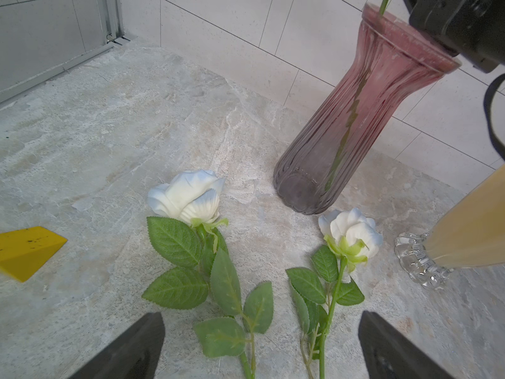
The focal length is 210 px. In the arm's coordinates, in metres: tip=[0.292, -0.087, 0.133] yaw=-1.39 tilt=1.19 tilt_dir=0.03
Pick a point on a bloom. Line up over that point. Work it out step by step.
Bloom: pixel (187, 199)
Spot straight below the gripper: (216, 349)
Offset right in the image ~ -0.049 m
Offset up in the image ~ 0.106 m
Image right, in the arm's axes = (cos(yaw), sin(yaw)) = (cos(-1.39), sin(-1.39)) = (0.180, -0.984)
Image up, in the arm's axes = (-sin(yaw), cos(yaw)) = (0.984, 0.180)
Move = offset right * image right + offset up * image up = -0.049 * (0.180, -0.984) + 0.106 * (0.984, 0.180) = (0.095, 0.067) m
Target = tip + move = (0.292, -0.087) + (0.095, 0.067) = (0.387, -0.020) m
Length of the move = sqrt(0.095**2 + 0.067**2) = 0.116 m
Lined up already (within 0.02 m)? 0.116 >= 0.02, so no
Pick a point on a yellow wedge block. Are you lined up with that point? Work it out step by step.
Yellow wedge block: pixel (17, 251)
Spot straight below the gripper: (216, 349)
Offset right in the image ~ -0.158 m
Offset up in the image ~ 0.050 m
Image right, in the arm's axes = (cos(yaw), sin(yaw)) = (cos(-1.39), sin(-1.39)) = (0.180, -0.984)
Image up, in the arm's axes = (-sin(yaw), cos(yaw)) = (0.984, 0.180)
Move = offset right * image right + offset up * image up = -0.158 * (0.180, -0.984) + 0.050 * (0.984, 0.180) = (0.021, 0.164) m
Target = tip + move = (0.292, -0.087) + (0.021, 0.164) = (0.313, 0.077) m
Length of the move = sqrt(0.021**2 + 0.164**2) = 0.165 m
Lined up (within 0.02 m)? 0.165 >= 0.02, so no
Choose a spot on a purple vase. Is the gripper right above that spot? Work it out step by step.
Purple vase: pixel (398, 63)
Spot straight below the gripper: (216, 349)
Offset right in the image ~ 0.102 m
Offset up in the image ~ 0.181 m
Image right, in the arm's axes = (cos(yaw), sin(yaw)) = (cos(-1.39), sin(-1.39)) = (0.180, -0.984)
Image up, in the arm's axes = (-sin(yaw), cos(yaw)) = (0.984, 0.180)
Move = offset right * image right + offset up * image up = 0.102 * (0.180, -0.984) + 0.181 * (0.984, 0.180) = (0.196, -0.068) m
Target = tip + move = (0.292, -0.087) + (0.196, -0.068) = (0.488, -0.155) m
Length of the move = sqrt(0.196**2 + (-0.068)**2) = 0.207 m
Lined up (within 0.02 m)? 0.207 >= 0.02, so no
